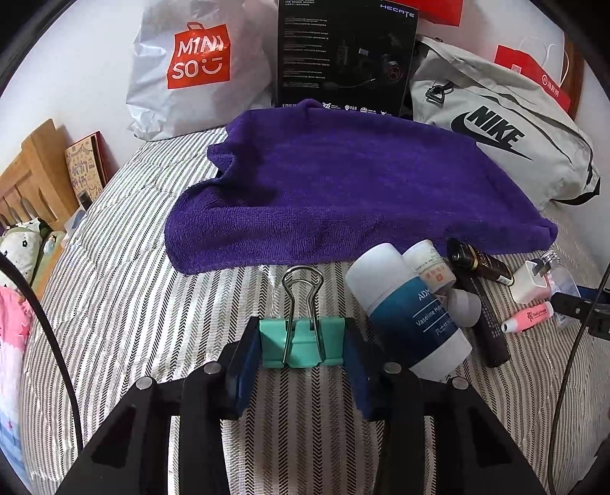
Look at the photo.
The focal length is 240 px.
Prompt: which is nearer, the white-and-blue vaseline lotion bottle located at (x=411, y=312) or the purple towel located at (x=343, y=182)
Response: the white-and-blue vaseline lotion bottle

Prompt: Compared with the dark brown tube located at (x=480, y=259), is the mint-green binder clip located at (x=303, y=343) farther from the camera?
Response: no

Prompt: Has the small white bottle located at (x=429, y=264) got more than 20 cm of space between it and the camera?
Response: no

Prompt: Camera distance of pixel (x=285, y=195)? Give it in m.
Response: about 0.19 m

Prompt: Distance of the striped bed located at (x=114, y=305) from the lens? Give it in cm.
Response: about 13 cm

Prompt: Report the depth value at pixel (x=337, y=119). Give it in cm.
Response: about 25 cm

